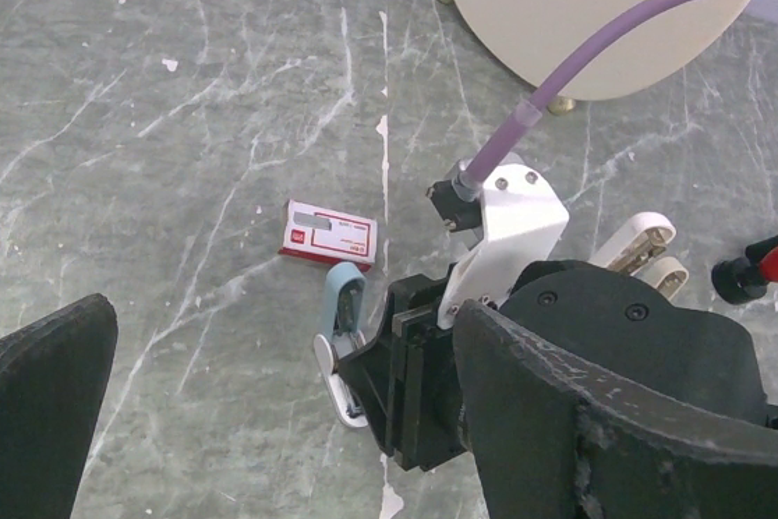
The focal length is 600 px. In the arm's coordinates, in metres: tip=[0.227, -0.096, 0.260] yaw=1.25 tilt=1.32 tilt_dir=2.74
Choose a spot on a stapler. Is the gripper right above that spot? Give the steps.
Stapler: at (343, 321)
Spot straight below the gripper: (169, 427)
Error right in the image ≈ 0.099 m
Error up in the image ≈ 0.066 m
Image right, in the arm's axes = (cos(yaw), sin(yaw)) = (cos(1.25), sin(1.25)) = (0.315, 0.949)
Image up, in the arm's axes = (-sin(yaw), cos(yaw)) = (-0.949, 0.315)
Move = error right × image right + error up × image up = 0.099 × (0.315, 0.949) + 0.066 × (-0.949, 0.315) = (-0.031, 0.115) m
Goal = tip + move = (0.227, -0.096) + (-0.031, 0.115) = (0.196, 0.019) m
Distance to move = √((-0.031)² + 0.115²) = 0.119 m
Lined up (within 0.02 m)? 0.119 ≥ 0.02, so no
